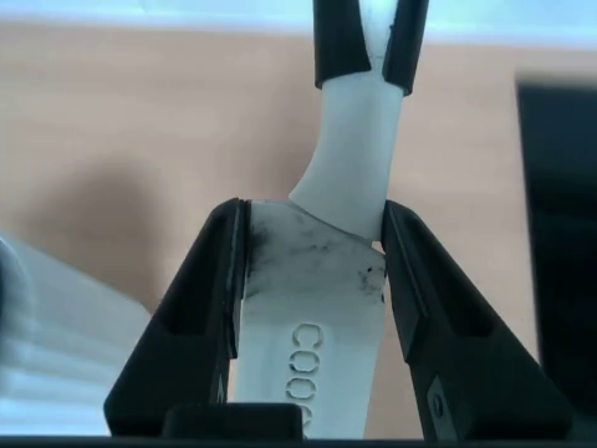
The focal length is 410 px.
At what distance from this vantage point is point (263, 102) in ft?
1.690

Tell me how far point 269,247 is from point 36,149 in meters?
0.514

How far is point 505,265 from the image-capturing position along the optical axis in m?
0.408

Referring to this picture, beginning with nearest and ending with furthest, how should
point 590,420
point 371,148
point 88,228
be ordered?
point 371,148
point 590,420
point 88,228

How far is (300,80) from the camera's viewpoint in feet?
1.731

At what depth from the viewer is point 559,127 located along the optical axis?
0.475 metres

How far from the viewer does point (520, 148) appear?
0.468m

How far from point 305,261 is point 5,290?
0.178 meters

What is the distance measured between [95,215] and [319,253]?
1.334 ft

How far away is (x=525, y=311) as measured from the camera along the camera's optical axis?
388 millimetres

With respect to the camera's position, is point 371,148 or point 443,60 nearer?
point 371,148

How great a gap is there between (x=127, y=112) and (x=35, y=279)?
14.24 inches

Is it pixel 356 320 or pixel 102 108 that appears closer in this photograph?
pixel 356 320

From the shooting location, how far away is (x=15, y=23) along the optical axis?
0.619 m

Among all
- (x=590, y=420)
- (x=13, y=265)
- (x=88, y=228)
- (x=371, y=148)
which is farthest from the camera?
(x=88, y=228)

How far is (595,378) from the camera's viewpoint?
359 mm

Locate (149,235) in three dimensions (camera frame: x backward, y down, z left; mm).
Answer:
(-440, 12, 163)

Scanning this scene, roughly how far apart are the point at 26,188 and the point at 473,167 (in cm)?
52.5

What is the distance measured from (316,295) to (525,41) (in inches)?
22.00

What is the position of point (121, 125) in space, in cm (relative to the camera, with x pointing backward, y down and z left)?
(-51.8, -12.8, 23.0)

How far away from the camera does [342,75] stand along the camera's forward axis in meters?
0.119

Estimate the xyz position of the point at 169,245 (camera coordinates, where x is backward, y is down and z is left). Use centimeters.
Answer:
(-43.4, 2.3, 13.9)

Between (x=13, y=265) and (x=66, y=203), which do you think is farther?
(x=66, y=203)
